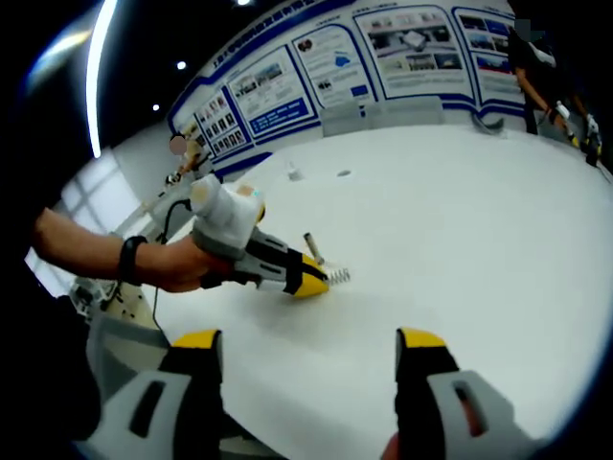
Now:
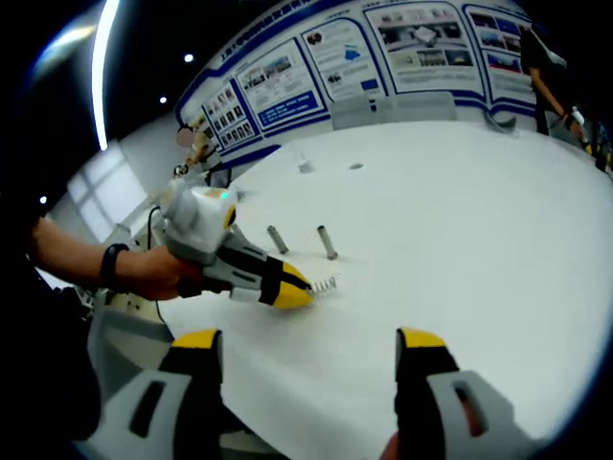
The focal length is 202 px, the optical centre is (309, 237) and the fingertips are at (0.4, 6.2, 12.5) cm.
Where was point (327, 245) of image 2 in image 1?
[314, 252]
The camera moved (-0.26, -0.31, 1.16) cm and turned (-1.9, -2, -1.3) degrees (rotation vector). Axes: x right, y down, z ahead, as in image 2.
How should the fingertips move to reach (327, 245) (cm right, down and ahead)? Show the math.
In image 1: (314, 252)
Lens distortion: small
With the camera's turn undone = (314, 252) rotated by (1.9, 2, 1.3) degrees = (321, 245)
Disparity in x = 321 − 327 = -6 px, too small to triangulate
Depth ≈ 28.7 cm
Right of the camera = (x − centre x) × depth / focal length = (327 − 309) × 28.7 / 202 = 2.6 cm
Down from the camera = (y − centre y) × depth / focal length = (245 − 237) × 28.7 / 202 = 1.1 cm
Offset = (right, down, depth) − fingertips = (2.6, 1.1, 28.7) − (0.4, 6.2, 12.5) = (2.2, -5.1, 16.2) cm
Would closing now pinch that exact spot? no
